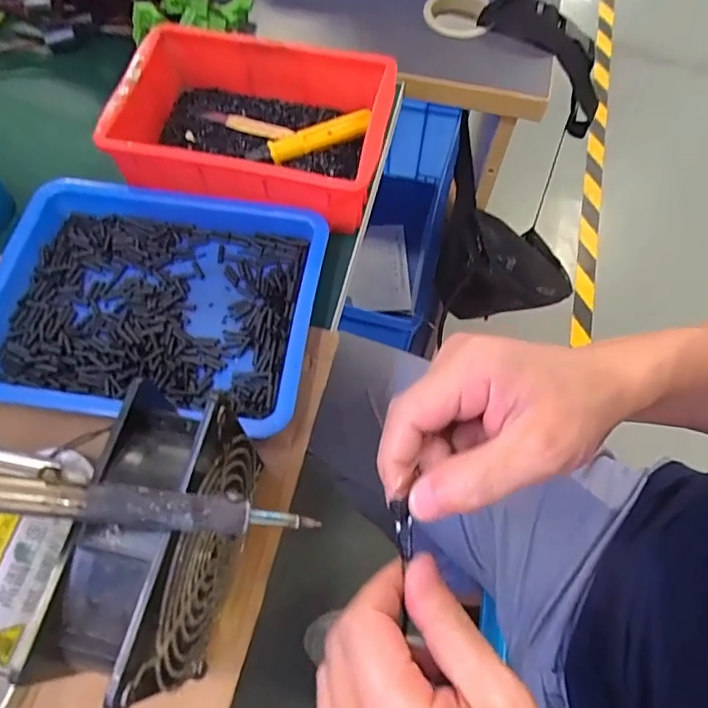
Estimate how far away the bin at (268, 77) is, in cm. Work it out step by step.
Edge pixels: (116, 86), (383, 148)
True size ≈ 21.3 cm
Size in the image = √((383 - 116)² + (148 - 86)²) = 274 px
Focal length ≈ 540 px
Depth = focal length · true size / size in the image = 540 · 21.3 / 274 = 42.0 cm
